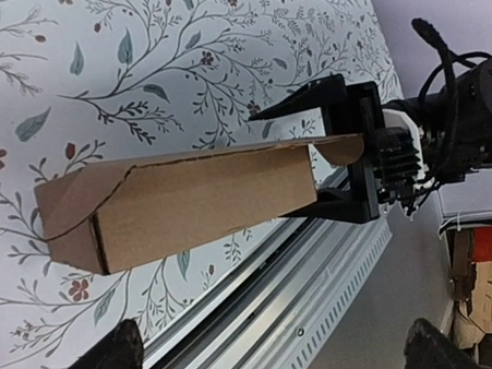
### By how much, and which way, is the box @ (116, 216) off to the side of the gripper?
From here, 7.4cm left.

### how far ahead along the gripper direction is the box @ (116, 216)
7.2cm in the pointing direction.

